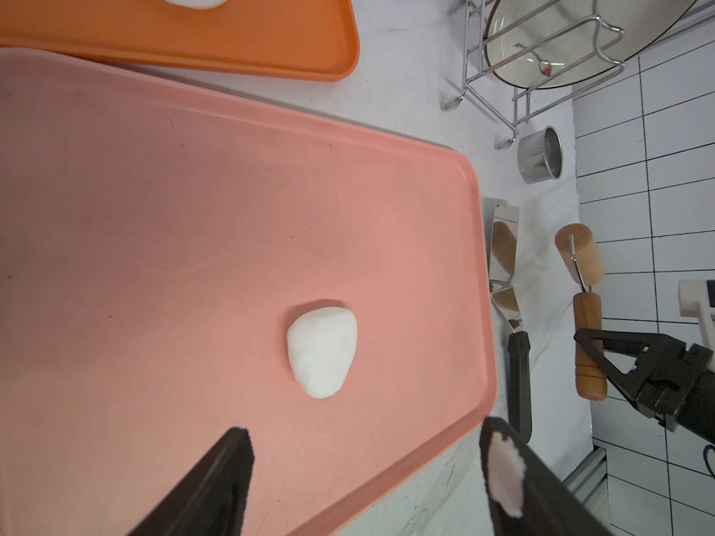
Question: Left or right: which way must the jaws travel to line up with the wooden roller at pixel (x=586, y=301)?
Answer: right

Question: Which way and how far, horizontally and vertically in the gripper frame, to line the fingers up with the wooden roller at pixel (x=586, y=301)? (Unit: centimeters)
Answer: right: 28.9 cm, down: 12.0 cm

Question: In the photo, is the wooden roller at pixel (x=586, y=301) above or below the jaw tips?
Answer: above

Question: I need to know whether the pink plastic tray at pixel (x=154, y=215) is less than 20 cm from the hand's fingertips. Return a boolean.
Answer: true

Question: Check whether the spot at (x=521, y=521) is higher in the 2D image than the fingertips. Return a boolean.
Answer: false

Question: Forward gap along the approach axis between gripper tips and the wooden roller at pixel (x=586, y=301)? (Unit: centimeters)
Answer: 24.6 cm

